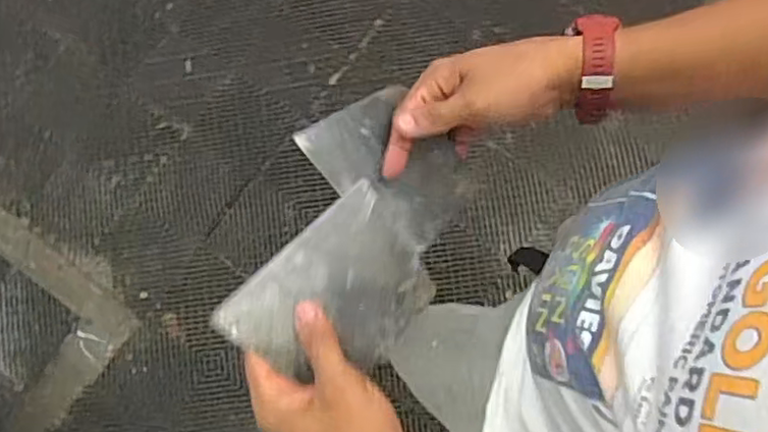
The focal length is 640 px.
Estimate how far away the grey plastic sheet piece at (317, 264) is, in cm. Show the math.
Endpoints: (243, 350), (406, 205)
True size ≈ 15.1 cm
Apparent size = √((406 − 243)² + (350 − 205)²) = 218 px
Depth = focal length × true size / apparent size = 640 × 15.1 / 218 = 44.3 cm
